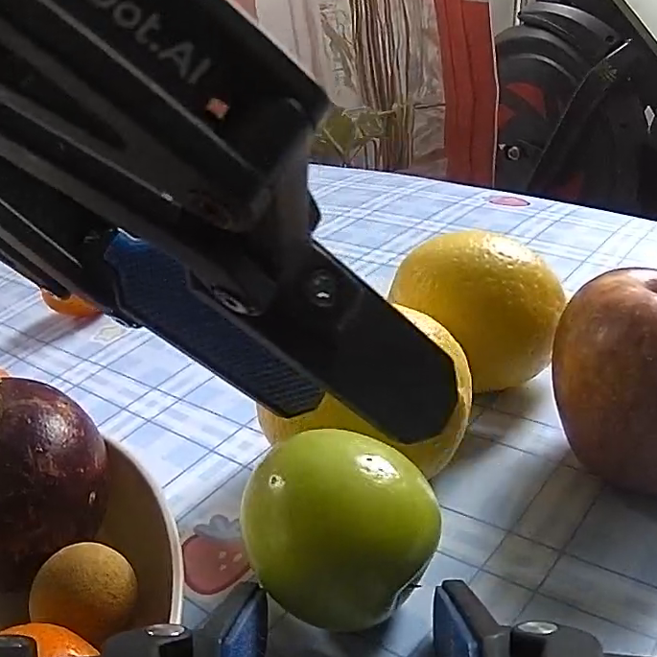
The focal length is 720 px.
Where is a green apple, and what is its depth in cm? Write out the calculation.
Position in the image: (340, 522)
Edges: (252, 473), (417, 578)
Apparent size = sqrt((417 - 252)^2 + (578 - 473)^2) = 196 px
Physical size: about 3.9 cm
Depth = focal length * physical size / apparent size = 720 * 3.9 / 196 = 14.3 cm
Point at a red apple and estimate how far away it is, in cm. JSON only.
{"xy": [655, 365], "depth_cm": 16.5}
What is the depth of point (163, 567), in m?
0.165
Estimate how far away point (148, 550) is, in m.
0.173
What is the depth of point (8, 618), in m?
0.179
